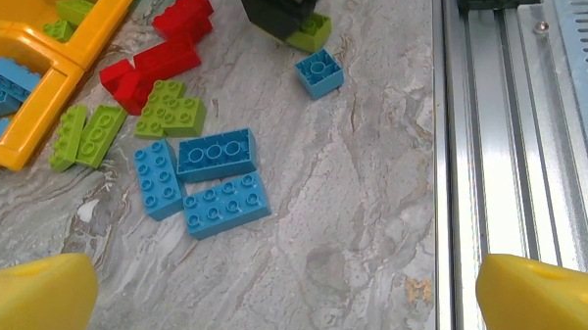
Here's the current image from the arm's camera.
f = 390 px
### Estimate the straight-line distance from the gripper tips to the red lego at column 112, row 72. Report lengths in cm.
34.9 cm

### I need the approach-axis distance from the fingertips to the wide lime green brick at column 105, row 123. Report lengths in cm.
27.2 cm

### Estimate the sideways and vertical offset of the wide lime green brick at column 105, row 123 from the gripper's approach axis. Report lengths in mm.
left: 175 mm, down: 83 mm

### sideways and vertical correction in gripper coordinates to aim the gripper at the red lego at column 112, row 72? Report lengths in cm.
left: 17.2 cm, down: 4.0 cm

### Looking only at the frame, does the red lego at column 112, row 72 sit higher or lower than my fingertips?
higher

